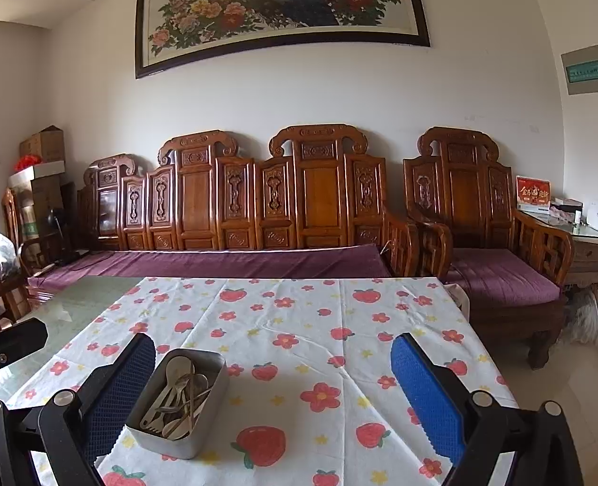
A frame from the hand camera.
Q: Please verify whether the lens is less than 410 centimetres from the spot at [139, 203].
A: yes
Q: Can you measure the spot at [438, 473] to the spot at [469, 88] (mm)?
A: about 1787 millimetres
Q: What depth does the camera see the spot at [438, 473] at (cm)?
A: about 27.6 centimetres
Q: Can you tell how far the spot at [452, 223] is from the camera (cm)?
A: about 142.6 centimetres
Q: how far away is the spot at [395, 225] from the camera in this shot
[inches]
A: about 45.7 inches
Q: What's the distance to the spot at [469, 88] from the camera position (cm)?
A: about 131.2 centimetres
